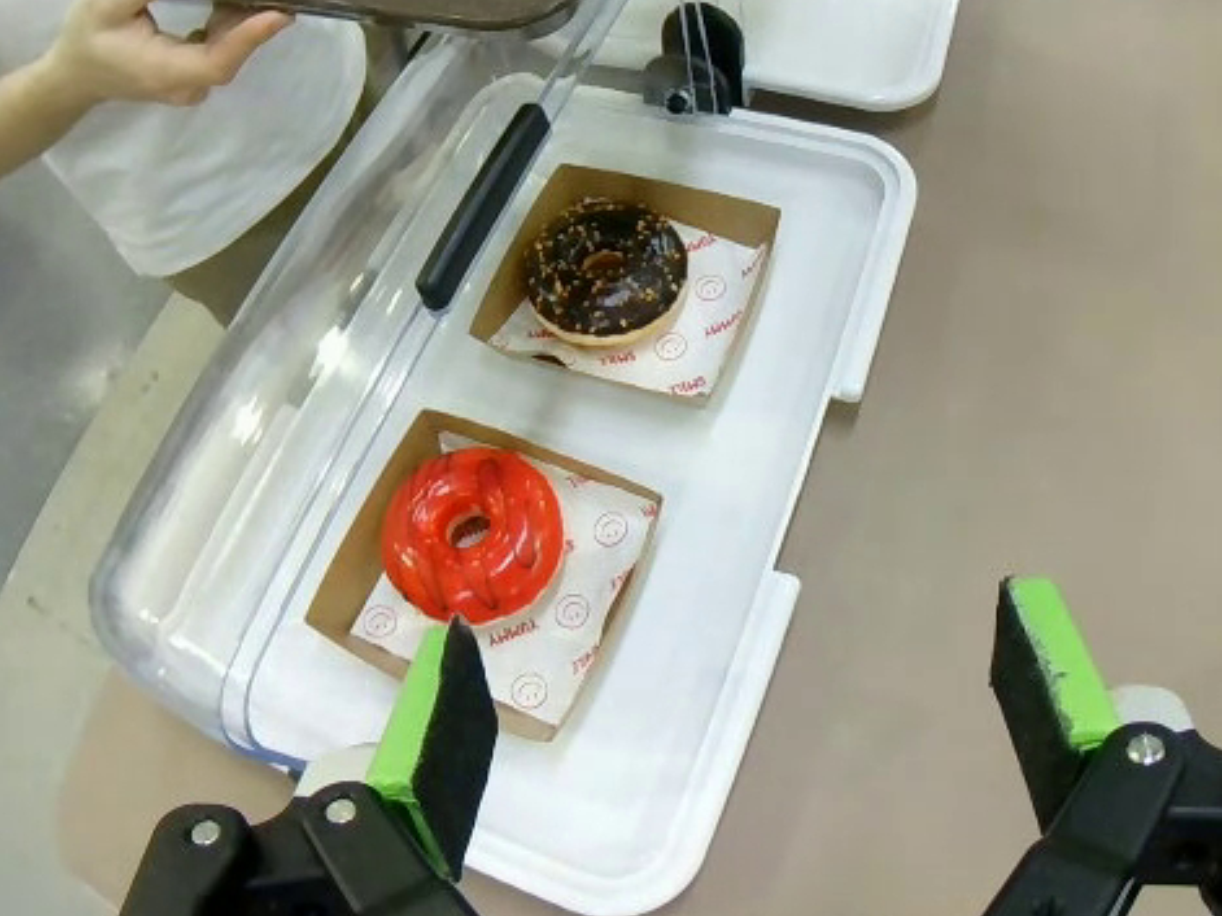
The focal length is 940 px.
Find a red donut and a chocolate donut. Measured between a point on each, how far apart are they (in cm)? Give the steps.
Red donut: pixel (486, 579), depth: about 43.0 cm
Chocolate donut: pixel (608, 263), depth: about 52.6 cm
Difference across the image: about 16.6 cm
Depth difference = 52.6 - 43.0 = 9.6 cm
Distance = sqrt(difference across the image^2 + depth difference^2) = sqrt(16.6^2 + 9.6^2) = 19.2 cm
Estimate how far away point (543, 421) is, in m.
0.50
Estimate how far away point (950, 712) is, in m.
0.41
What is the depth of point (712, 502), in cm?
47.1
